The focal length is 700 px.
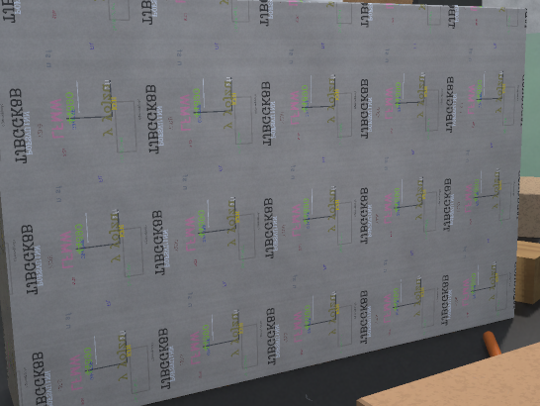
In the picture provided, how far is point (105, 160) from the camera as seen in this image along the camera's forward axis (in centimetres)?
31.8

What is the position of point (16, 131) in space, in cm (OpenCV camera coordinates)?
(-10.8, -3.1, 30.0)

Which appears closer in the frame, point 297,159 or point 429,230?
point 297,159

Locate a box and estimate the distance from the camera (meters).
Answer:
(239, 186), 0.351 meters

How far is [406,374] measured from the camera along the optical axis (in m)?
0.374

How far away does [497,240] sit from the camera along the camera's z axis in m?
0.436

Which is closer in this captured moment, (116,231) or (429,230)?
(116,231)

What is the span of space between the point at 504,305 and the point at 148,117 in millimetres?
263

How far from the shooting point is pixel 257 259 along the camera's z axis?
0.362 meters

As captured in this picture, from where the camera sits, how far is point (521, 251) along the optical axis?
49.5 centimetres

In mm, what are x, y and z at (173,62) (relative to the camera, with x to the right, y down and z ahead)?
(-45, -65, 325)

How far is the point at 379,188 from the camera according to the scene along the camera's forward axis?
389 mm

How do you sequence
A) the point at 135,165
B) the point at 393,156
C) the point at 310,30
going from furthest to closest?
the point at 393,156
the point at 310,30
the point at 135,165

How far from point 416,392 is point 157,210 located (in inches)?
6.68

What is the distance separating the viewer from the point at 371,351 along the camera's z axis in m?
0.405

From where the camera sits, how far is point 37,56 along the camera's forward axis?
0.979 ft

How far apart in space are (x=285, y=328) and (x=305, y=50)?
147 millimetres

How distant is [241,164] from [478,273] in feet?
0.583
